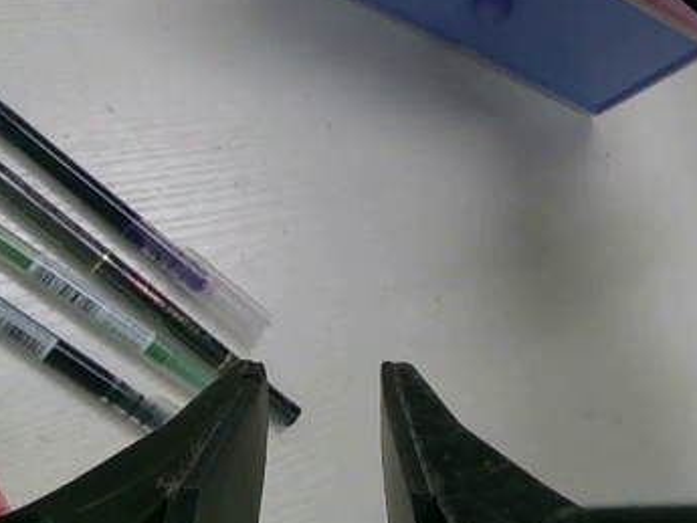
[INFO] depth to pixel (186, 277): 297 mm.
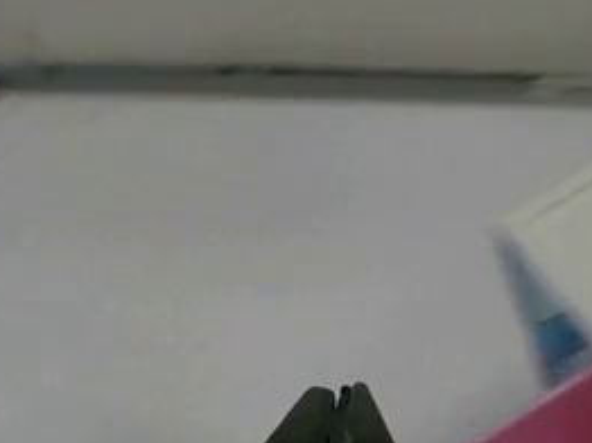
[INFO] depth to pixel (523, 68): 671 mm.
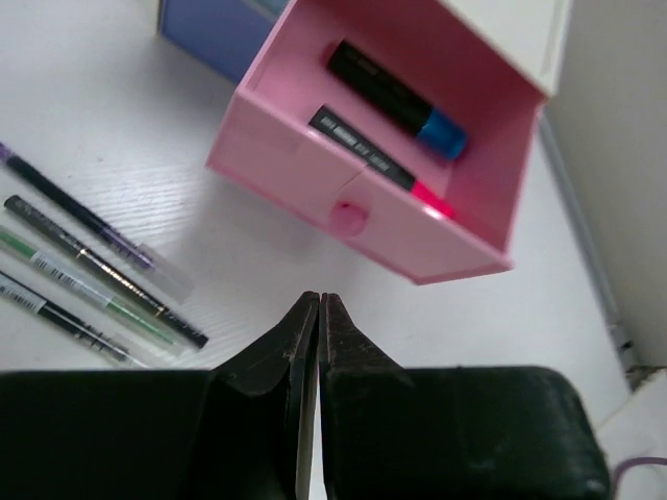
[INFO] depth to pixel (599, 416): 445 mm.
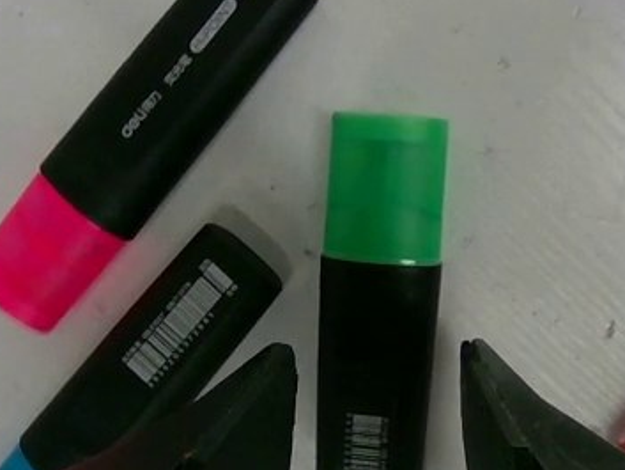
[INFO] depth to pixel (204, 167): 175 mm.
